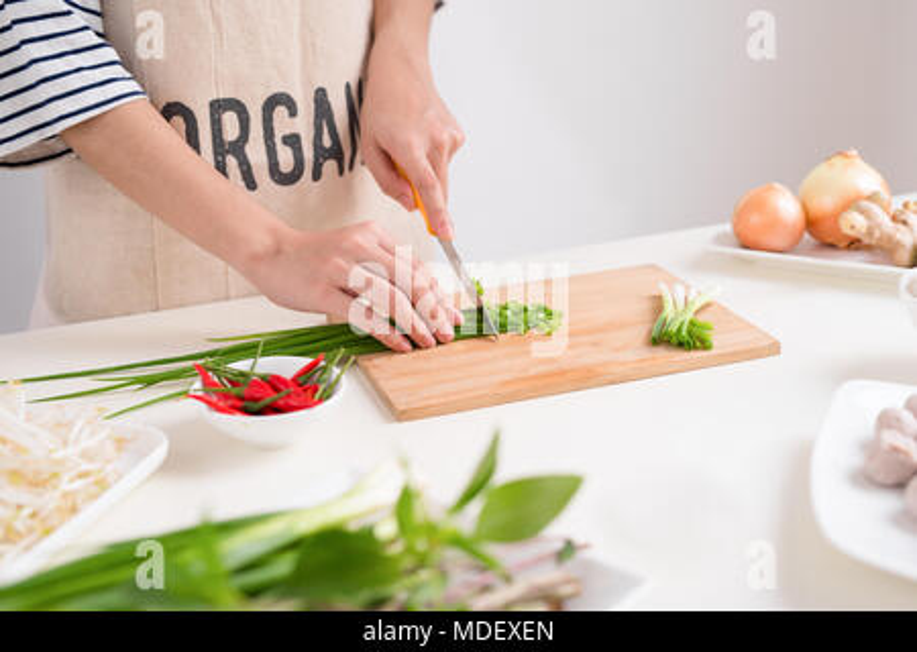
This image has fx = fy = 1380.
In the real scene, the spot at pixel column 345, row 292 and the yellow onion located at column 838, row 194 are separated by 17.4 inches, point to point.
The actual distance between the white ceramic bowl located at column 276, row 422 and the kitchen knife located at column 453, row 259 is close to 10.3 inches.
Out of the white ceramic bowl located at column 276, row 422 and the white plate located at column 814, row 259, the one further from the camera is the white plate.
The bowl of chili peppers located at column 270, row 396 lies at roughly 35.1 inches from the camera.
